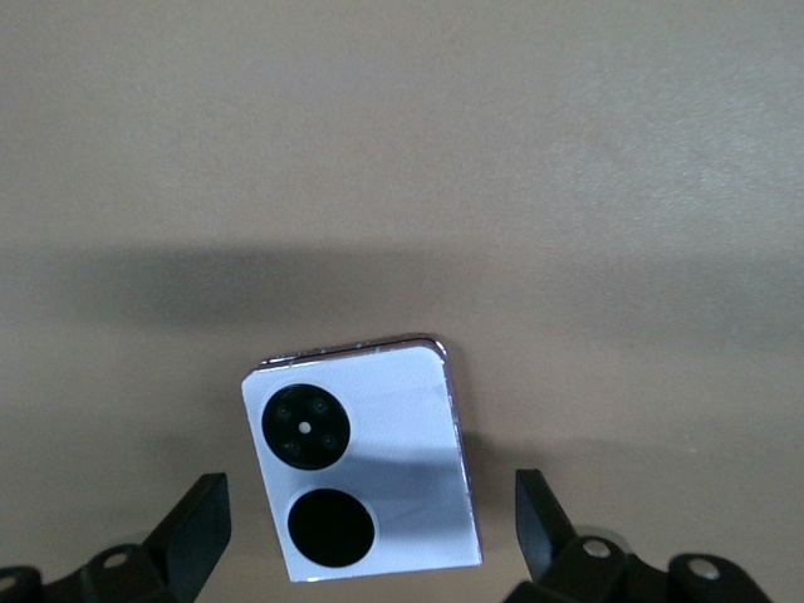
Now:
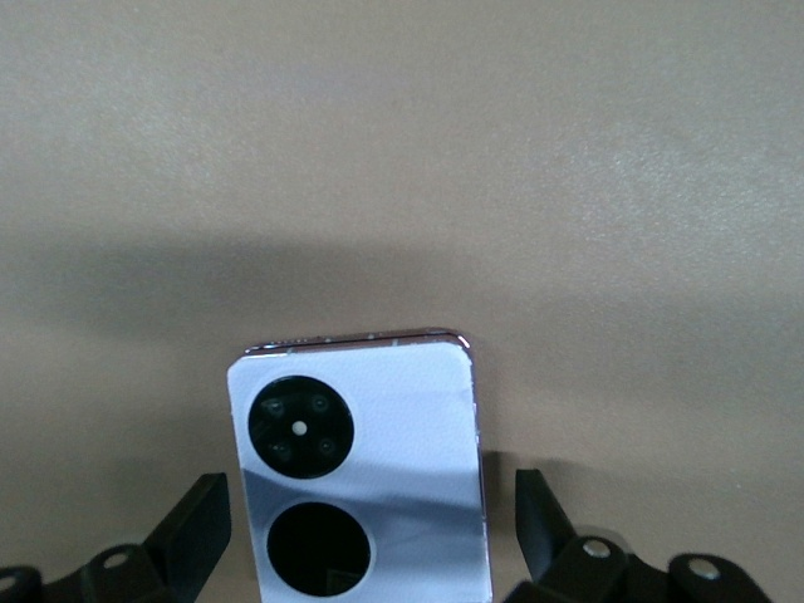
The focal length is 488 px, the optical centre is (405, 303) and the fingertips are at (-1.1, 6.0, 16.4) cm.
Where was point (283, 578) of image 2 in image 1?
[303, 554]
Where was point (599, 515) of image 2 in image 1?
[573, 485]
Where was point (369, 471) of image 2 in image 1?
[366, 460]
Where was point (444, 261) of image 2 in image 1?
[431, 262]
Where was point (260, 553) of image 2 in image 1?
[283, 533]
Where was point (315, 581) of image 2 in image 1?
[331, 554]
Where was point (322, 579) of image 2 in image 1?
[336, 553]
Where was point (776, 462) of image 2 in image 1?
[724, 427]
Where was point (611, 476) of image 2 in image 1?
[580, 450]
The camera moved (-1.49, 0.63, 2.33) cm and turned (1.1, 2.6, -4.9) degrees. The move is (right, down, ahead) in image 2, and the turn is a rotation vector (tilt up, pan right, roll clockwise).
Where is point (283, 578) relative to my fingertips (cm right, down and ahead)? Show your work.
Same point in image 1: (303, 554)
Lens distortion: small
Without the rotation = (303, 554) rotated by (-1.1, -2.6, 4.9) degrees = (256, 558)
Disparity in x = 256 - 283 = -27 px
Pixels from centre = 256 - 405 = -149 px
Depth = (focal length · move right - pixels from centre · move ahead) / disparity = (488 · (-1.49) - (-149) · 2.33) / (-27) = (-727.12 - (-347.17)) / (-27) = -379.95 / (-27) = 14.1 cm
Right of the camera = (x - centre x) · depth / focal length = (283 - 405) · 14.1 / 488 = -3.5 cm
Down from the camera = (y - centre y) · depth / focal length = (578 - 303) · 14.1 / 488 = 7.9 cm
Offset = (right, down, depth) - fingertips = (-3.5, 7.9, 14.1) - (-1.1, 6.0, 16.4) = (-2.4, 1.9, -2.3) cm
Between the fingers? maybe
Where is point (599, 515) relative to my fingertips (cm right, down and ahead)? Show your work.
Same point in image 1: (573, 485)
Lens distortion: small
Without the rotation = (573, 485) rotated by (-1.1, -2.6, 4.9) degrees = (533, 506)
Disparity in x = 533 - 599 = -66 px
Pixels from centre = 533 - 405 = 128 px
Depth = (focal length · move right - pixels from centre · move ahead) / disparity = (488 · (-1.49) - 128 · 2.33) / (-66) = (-727.12 - 298.24) / (-66) = -1025.36 / (-66) = 15.5 cm
Right of the camera ≈ 6.3 cm
Down from the camera ≈ 6.8 cm
Offset = (right, down, depth) - fingertips = (6.3, 6.8, 15.5) - (-1.1, 6.0, 16.4) = (7.4, 0.8, -0.9) cm
Between the fingers? no
